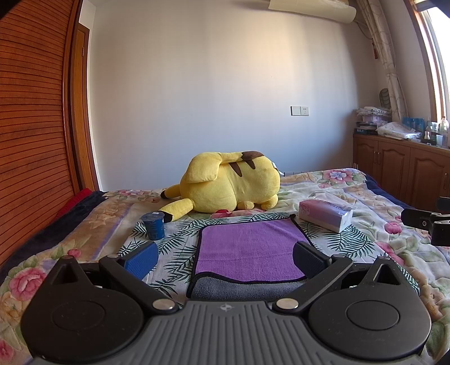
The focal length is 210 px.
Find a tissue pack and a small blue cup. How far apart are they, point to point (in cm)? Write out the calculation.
Tissue pack: at (326, 215), depth ~ 55.1 cm
Small blue cup: at (153, 226), depth ~ 54.9 cm
Offset in the image plane ~ 48.8 cm
Depth offset = 55.1 - 54.9 = 0.2 cm
Distance = sqrt(offset in the image plane**2 + depth offset**2) = sqrt(48.8**2 + 0.2**2) = 48.8 cm
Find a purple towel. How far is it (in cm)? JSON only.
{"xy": [249, 248], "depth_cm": 49.6}
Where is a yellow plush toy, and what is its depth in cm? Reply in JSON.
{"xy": [228, 185], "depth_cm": 76.7}
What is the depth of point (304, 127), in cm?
172.7
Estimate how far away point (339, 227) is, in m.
0.519
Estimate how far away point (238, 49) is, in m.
1.491
